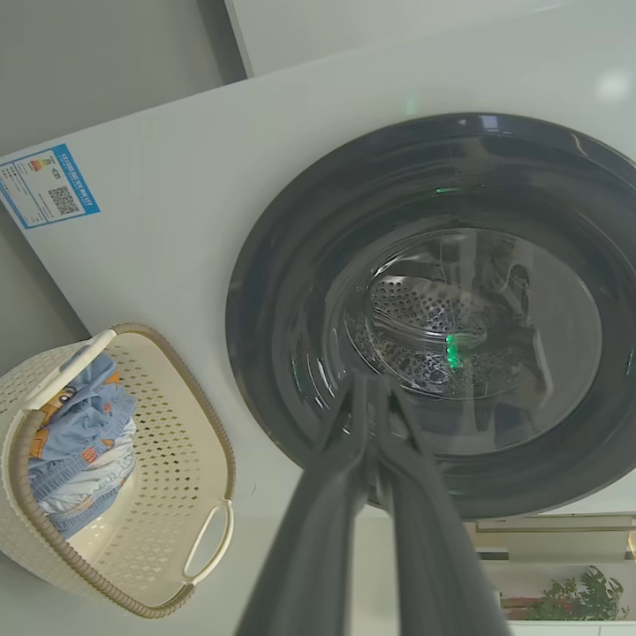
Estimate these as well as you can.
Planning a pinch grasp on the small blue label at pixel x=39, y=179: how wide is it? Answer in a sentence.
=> The small blue label at pixel x=39, y=179 is approximately 0.065 m in width.
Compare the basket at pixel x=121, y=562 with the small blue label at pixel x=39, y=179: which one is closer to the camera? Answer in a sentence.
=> Of the basket at pixel x=121, y=562 and the small blue label at pixel x=39, y=179, the one in front from the camera's view is the small blue label.
